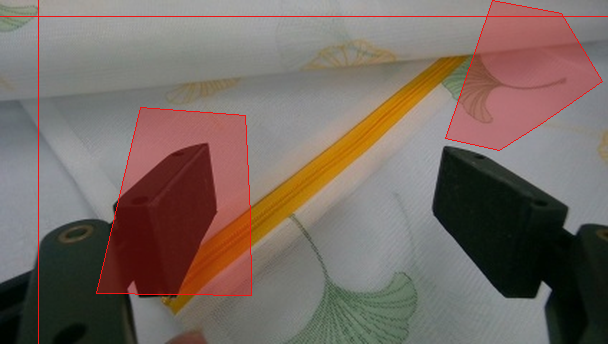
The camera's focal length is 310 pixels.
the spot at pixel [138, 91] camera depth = 14.9 centimeters.
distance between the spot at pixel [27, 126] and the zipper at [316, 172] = 13.4 centimeters.
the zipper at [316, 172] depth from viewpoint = 13.3 centimeters.
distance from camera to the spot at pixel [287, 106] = 14.8 centimeters.
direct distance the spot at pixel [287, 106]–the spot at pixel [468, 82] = 9.2 centimeters.
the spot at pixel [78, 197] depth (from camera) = 12.8 centimeters.
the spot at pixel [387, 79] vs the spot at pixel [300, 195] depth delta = 2.8 centimeters.
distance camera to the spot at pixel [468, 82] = 15.5 centimeters.
